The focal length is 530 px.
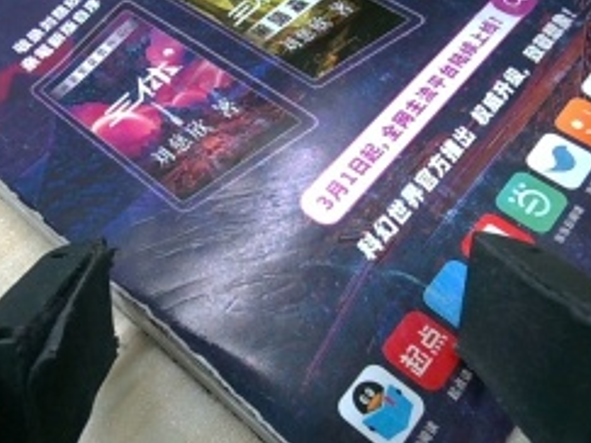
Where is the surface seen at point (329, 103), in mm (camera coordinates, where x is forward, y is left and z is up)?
(134, -8, 30)

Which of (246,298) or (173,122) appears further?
(173,122)

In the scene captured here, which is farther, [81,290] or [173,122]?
[173,122]

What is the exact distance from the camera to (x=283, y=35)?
0.478 ft

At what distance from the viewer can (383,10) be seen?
0.499ft

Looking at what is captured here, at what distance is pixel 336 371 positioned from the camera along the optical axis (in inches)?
3.97

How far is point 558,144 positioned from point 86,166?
0.368ft

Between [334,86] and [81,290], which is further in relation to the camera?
[334,86]

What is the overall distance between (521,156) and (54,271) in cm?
10.6

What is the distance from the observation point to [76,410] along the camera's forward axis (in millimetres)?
74

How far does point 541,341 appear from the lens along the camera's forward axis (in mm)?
74

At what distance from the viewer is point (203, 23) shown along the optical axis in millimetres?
147

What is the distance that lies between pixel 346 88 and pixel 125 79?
5.7 cm

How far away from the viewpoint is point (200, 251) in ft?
0.366

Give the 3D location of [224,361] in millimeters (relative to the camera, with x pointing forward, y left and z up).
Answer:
(100, 14, -27)

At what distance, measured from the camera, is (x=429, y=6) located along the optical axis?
0.154 meters

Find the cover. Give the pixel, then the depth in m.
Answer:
(278, 122), 0.130 m

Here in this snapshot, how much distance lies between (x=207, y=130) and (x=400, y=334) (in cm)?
6.5
